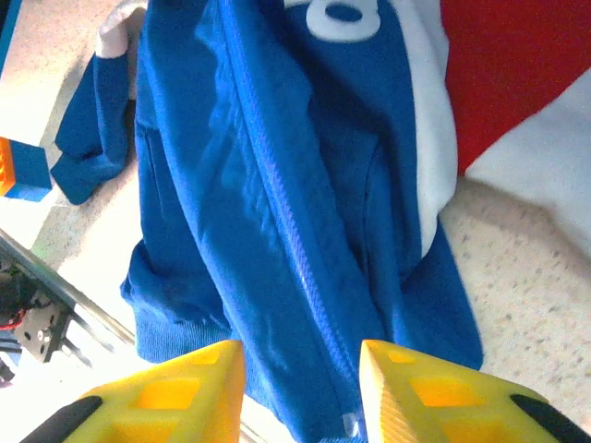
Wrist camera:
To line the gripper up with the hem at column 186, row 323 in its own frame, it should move 77mm left and 96mm down.
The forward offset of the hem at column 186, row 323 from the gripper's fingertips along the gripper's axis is 122mm.
